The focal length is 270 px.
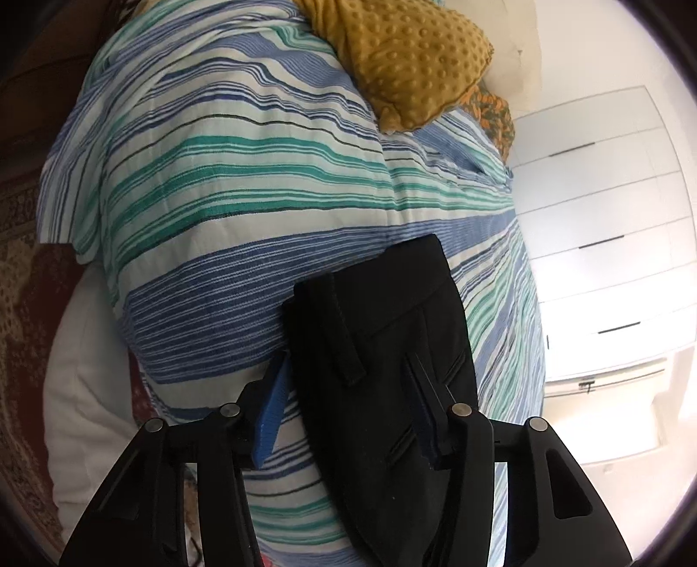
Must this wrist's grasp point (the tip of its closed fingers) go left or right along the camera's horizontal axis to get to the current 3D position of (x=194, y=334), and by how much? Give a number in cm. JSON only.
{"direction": "left", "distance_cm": 5.3}

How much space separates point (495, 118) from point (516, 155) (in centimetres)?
157.4

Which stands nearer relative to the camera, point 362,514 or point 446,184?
point 362,514

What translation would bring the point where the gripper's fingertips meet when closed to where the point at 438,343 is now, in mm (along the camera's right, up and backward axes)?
(55, 2, -19)

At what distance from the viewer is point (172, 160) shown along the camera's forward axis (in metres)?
0.079

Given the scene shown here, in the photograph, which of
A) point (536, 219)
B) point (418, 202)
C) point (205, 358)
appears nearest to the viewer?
point (205, 358)

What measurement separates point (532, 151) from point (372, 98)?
7.793 ft

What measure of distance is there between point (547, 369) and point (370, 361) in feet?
9.184

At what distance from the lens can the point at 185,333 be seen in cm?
8.3

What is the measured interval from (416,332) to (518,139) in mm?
2509

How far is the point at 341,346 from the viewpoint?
101 millimetres

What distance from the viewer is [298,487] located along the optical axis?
0.088 metres

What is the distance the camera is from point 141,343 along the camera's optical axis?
84 millimetres

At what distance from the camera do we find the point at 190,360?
8.4cm

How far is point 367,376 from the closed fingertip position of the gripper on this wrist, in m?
0.027

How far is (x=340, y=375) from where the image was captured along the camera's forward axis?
9.9 centimetres

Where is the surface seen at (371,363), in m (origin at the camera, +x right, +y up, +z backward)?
(0.011, -0.031, -0.109)

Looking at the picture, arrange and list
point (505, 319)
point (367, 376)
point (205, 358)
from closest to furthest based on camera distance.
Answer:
point (205, 358) → point (367, 376) → point (505, 319)

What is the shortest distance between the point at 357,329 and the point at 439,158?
264mm

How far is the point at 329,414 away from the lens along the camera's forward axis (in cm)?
9.5

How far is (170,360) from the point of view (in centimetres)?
8.3

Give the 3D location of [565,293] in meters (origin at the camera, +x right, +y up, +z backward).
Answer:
(1.918, -0.042, -1.769)

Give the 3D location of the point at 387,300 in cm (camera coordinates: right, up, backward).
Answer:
(2.0, -0.6, -12.6)

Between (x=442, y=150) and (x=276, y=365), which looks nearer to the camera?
(x=276, y=365)

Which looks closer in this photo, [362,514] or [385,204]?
[362,514]

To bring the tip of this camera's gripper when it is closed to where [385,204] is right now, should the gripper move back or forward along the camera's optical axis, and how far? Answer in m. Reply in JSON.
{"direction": "forward", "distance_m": 0.041}

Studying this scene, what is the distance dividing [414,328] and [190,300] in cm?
10.5
